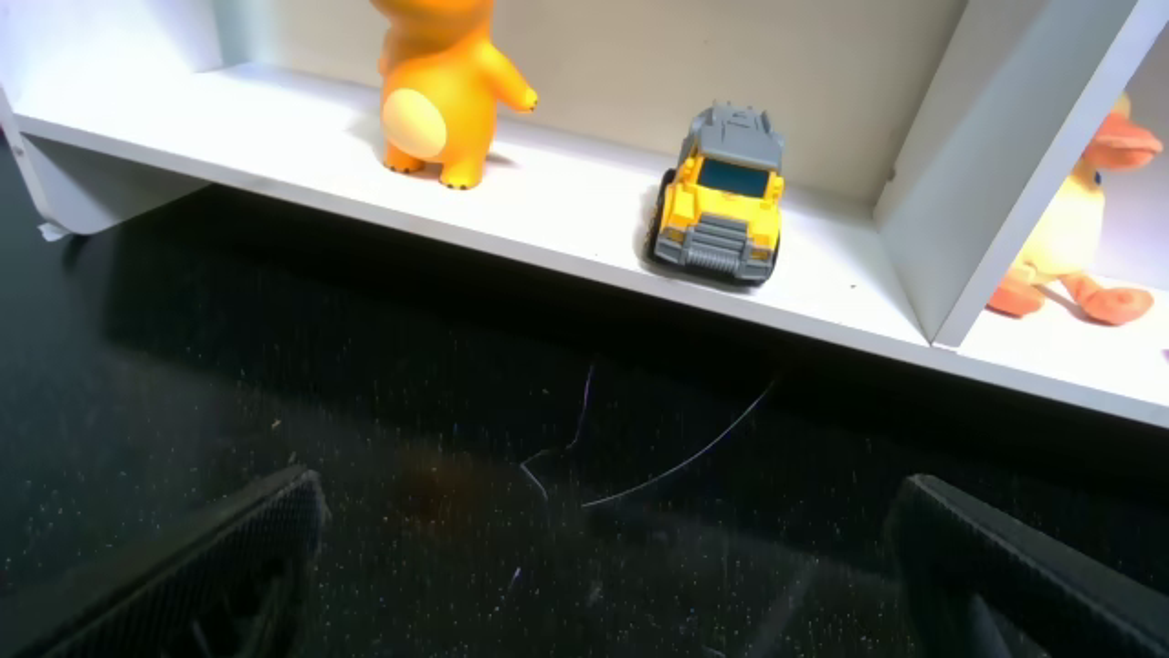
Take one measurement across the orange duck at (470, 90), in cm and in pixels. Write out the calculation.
Actual span ≈ 8.1 cm
Opposite edges: (380, 98), (530, 86)
Apparent span = √((530 - 380)² + (98 - 86)²) = 150 px
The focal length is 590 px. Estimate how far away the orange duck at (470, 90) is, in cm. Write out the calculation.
Distance = focal length × actual span / apparent span = 590 × 8.1 / 150 = 31.9 cm
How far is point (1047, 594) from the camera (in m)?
0.064
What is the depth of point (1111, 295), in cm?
32.3
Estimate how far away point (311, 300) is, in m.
0.392
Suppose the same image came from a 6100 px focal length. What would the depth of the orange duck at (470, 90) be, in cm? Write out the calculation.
Distance = focal length × actual span / apparent span = 6100 × 8.1 / 150 = 329.4 cm
